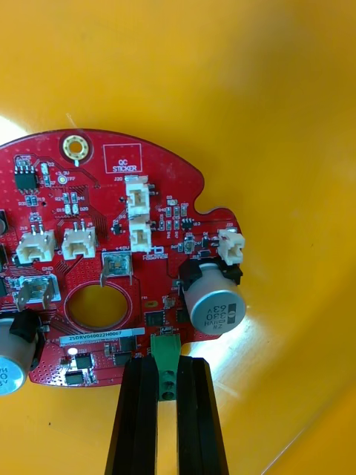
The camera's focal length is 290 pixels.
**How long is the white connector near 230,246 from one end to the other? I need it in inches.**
0.4 in.

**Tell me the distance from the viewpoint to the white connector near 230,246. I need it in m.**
0.089 m.

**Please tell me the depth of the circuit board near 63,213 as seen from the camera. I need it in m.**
0.083 m.

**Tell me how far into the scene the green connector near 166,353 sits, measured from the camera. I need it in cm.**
9.8 cm.

